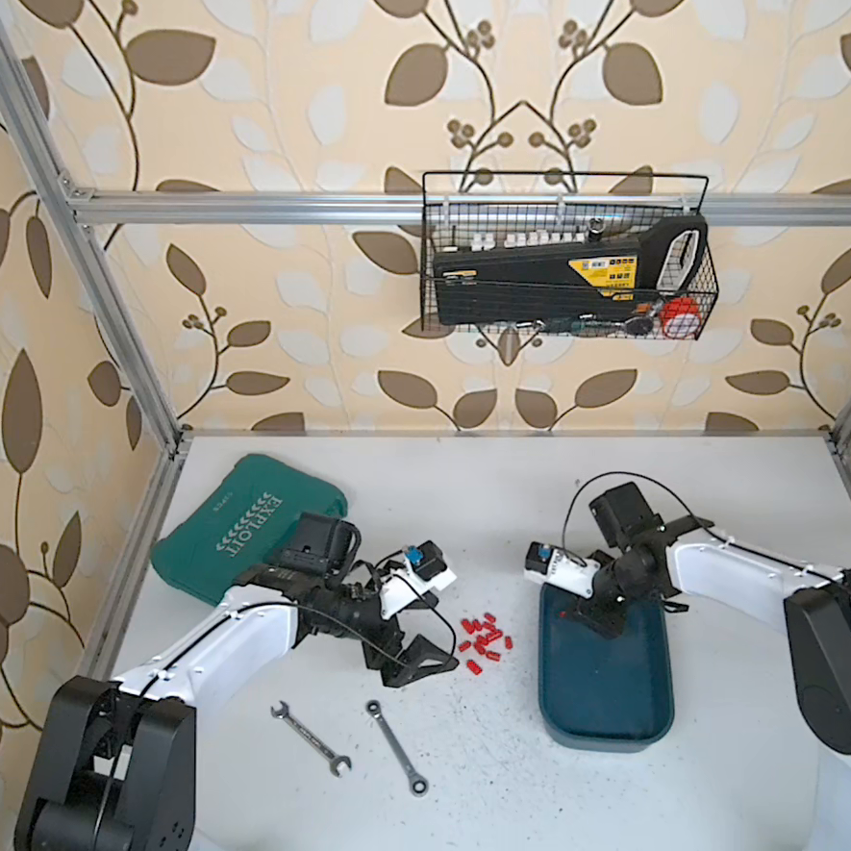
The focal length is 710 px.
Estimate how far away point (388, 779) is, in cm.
86.4
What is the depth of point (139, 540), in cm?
115.2
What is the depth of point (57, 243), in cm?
95.6
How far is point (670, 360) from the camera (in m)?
1.140
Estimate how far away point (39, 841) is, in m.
0.449
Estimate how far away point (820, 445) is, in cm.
123.4
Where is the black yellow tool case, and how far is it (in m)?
(610, 276), 0.849 m
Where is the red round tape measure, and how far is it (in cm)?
(680, 315), 87.8 cm
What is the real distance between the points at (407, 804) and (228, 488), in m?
0.543
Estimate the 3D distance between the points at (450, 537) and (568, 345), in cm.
35.7
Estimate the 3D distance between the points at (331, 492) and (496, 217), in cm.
46.4
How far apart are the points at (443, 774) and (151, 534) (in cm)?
61.2
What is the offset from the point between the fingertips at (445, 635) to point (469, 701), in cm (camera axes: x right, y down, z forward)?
3.0, 10.3, 8.3
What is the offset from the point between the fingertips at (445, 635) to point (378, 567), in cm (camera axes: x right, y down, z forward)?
-7.0, -8.8, -8.8
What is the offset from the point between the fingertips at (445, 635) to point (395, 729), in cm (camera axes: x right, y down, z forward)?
-6.5, 13.1, 5.8
